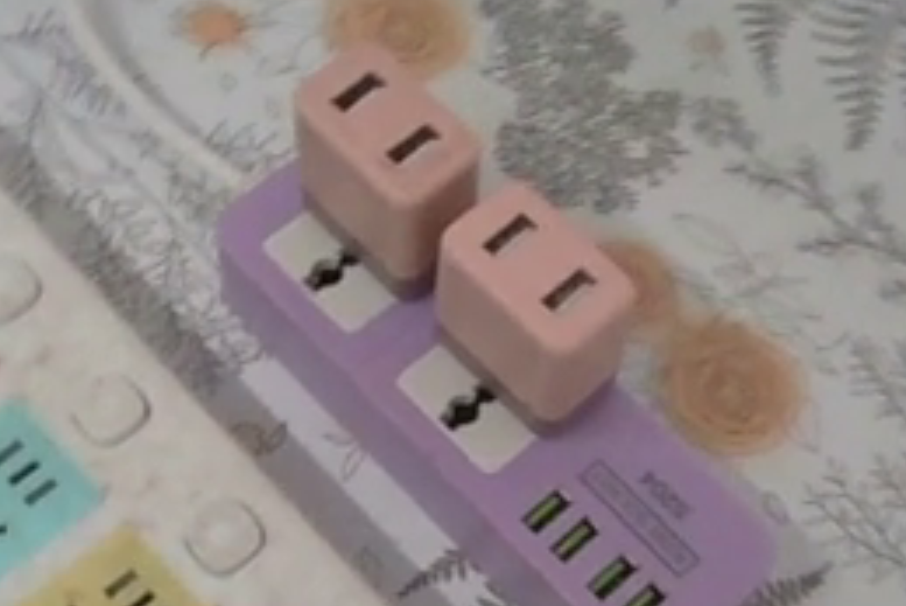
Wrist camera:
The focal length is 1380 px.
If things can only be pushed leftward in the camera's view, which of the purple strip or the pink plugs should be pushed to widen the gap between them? the pink plugs
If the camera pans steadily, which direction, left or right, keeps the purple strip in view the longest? right
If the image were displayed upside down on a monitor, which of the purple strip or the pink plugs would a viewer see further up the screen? the purple strip
